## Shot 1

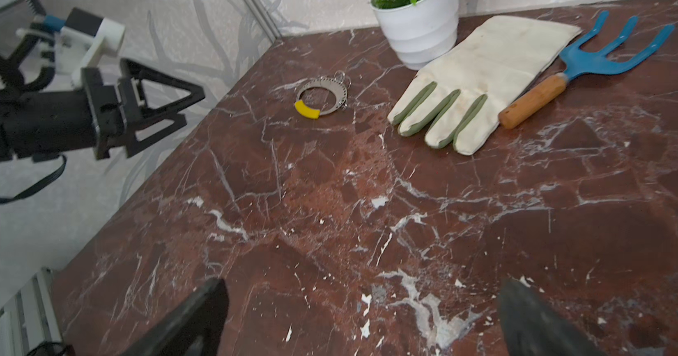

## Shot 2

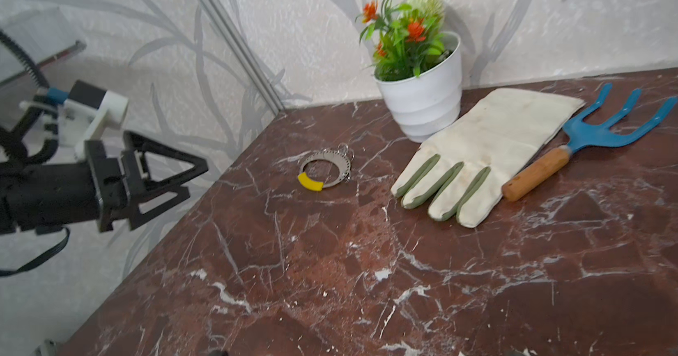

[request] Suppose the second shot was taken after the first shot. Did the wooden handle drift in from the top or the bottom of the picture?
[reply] the top
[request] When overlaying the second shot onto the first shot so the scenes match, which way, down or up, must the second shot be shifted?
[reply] up
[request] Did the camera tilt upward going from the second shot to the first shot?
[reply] no
